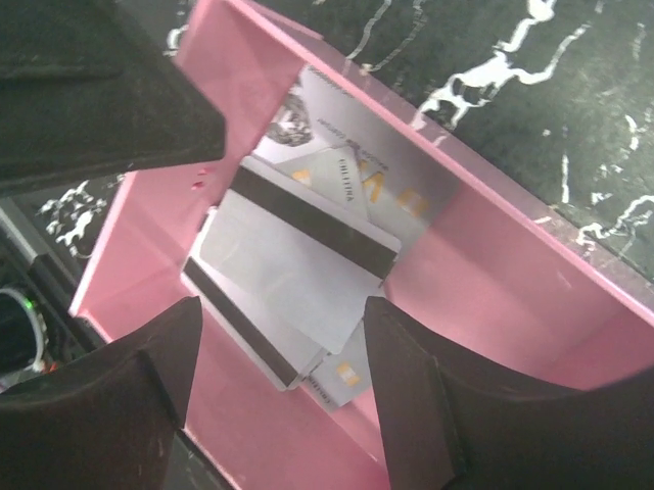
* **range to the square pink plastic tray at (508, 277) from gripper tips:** 97 millimetres.
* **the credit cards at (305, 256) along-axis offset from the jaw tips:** 44 millimetres.
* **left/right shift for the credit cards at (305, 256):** 16 millimetres to the right.
